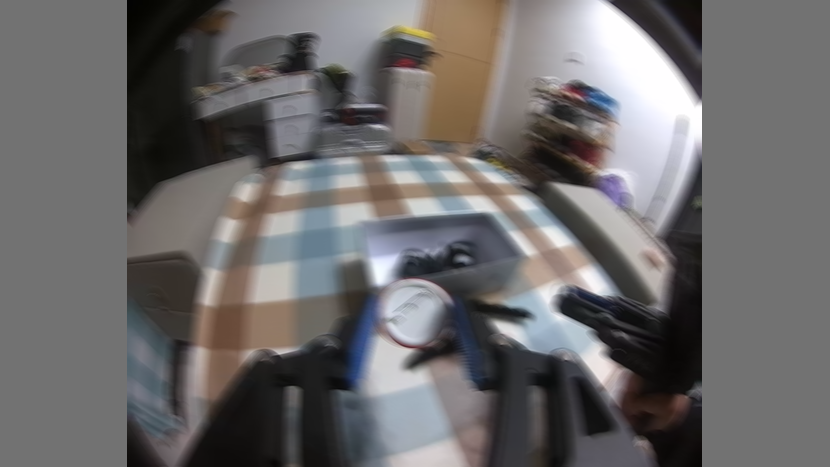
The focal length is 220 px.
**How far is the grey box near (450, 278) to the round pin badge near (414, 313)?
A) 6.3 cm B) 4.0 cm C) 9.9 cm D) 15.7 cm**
C) 9.9 cm

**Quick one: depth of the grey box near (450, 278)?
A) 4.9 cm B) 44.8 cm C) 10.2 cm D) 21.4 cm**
D) 21.4 cm

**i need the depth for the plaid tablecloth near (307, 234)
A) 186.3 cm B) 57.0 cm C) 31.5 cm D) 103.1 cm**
C) 31.5 cm

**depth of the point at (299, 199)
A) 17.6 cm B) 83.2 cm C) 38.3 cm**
C) 38.3 cm

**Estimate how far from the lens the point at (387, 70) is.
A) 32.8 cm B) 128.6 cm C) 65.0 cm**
B) 128.6 cm

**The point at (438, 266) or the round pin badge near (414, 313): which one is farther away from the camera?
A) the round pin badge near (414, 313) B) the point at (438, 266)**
B) the point at (438, 266)

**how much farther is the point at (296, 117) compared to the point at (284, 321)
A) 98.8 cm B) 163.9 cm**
A) 98.8 cm

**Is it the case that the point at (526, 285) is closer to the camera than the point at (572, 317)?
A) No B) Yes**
A) No

